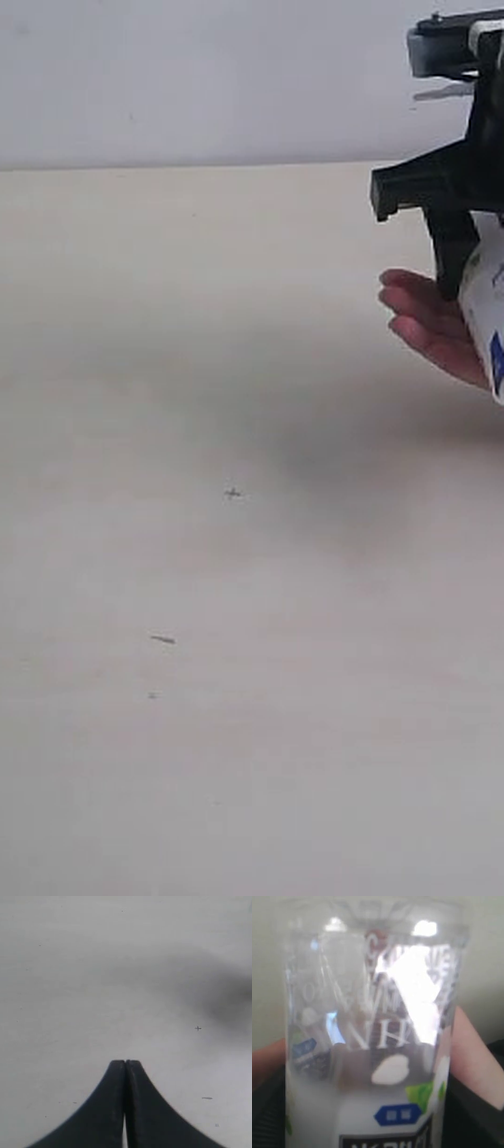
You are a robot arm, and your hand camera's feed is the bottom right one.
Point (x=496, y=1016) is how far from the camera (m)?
0.23 metres
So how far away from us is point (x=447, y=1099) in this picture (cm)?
10 centimetres
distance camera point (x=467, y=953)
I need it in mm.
209 millimetres
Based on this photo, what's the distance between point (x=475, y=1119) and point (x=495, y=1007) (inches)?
7 inches
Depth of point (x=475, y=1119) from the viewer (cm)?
8 centimetres
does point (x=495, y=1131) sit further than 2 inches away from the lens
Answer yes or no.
Yes
